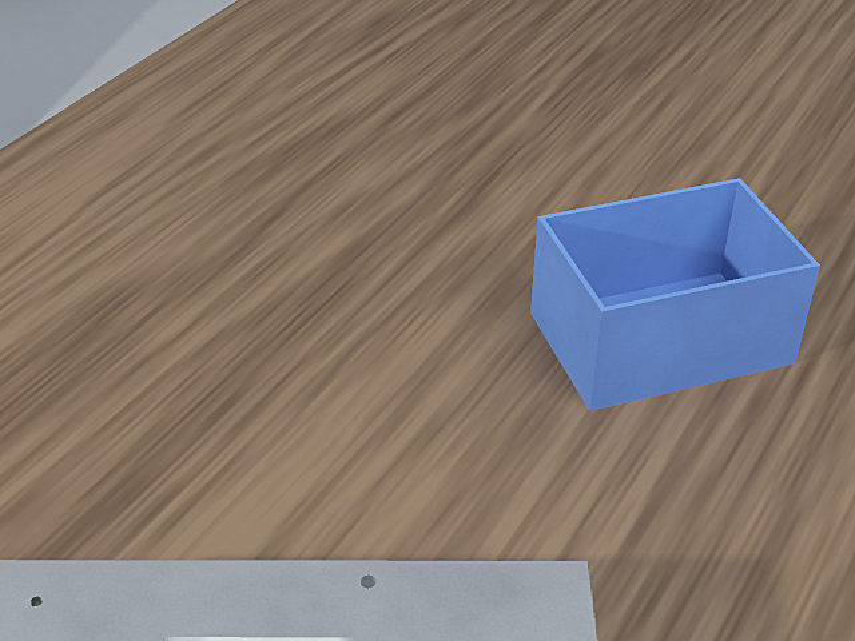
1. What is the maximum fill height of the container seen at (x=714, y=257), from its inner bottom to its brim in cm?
5.4 cm
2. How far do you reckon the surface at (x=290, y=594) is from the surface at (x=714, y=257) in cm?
29.0 cm
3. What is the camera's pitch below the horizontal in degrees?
40°
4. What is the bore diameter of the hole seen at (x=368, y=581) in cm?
0.5 cm
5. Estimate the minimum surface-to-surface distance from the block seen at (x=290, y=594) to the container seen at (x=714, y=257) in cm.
11.5 cm
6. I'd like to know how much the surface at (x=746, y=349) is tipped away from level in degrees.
90°
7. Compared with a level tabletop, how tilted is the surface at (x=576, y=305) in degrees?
90°
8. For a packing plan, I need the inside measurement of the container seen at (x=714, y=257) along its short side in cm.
6.5 cm
